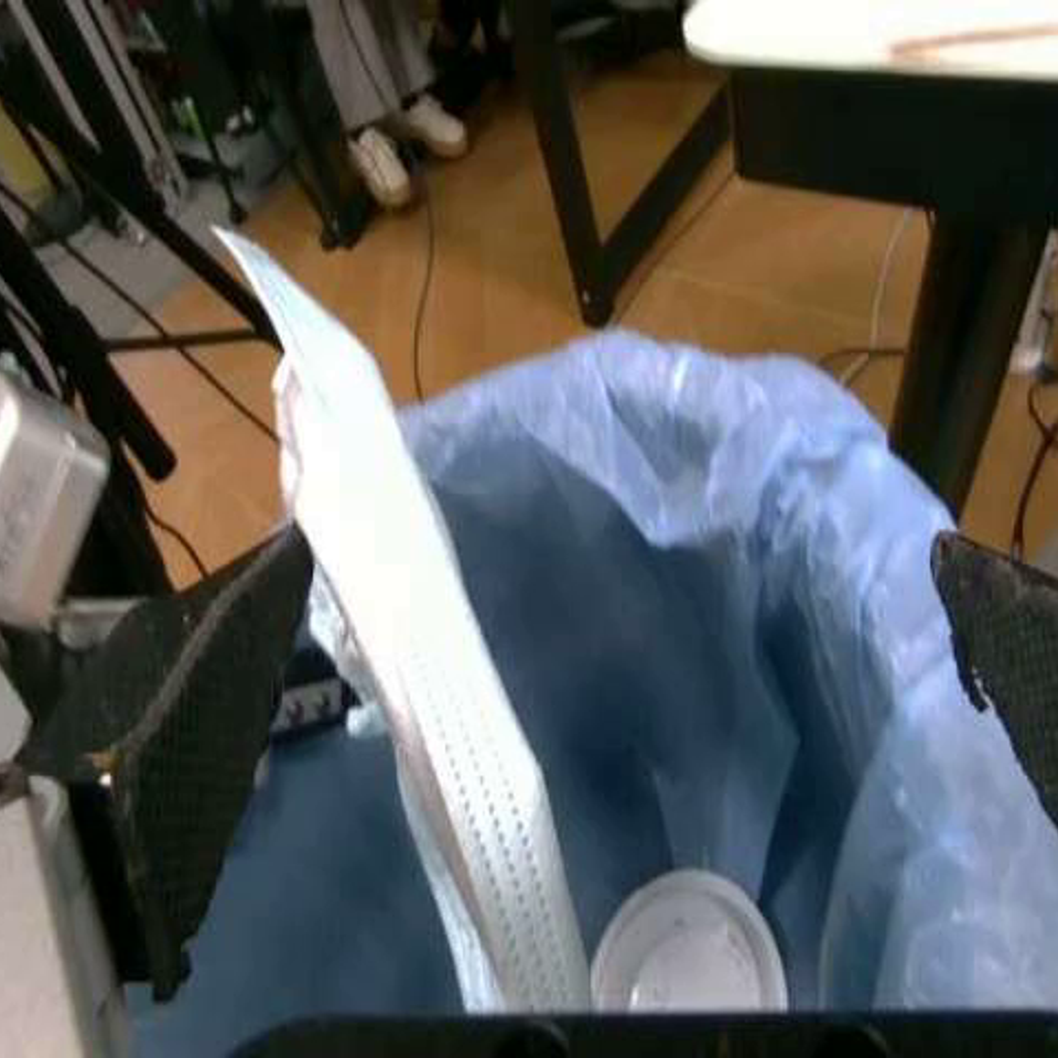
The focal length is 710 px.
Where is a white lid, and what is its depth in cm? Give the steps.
Pixel: (695, 953)
Endpoints: (600, 941), (774, 941)
Apparent span = 774 - 600 = 174 px
Real span ≈ 7.7 cm
Depth = focal length * real span / apparent span = 710 * 7.7 / 174 = 31.4 cm
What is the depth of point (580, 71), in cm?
201.8
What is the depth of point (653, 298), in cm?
145.7
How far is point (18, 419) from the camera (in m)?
0.168
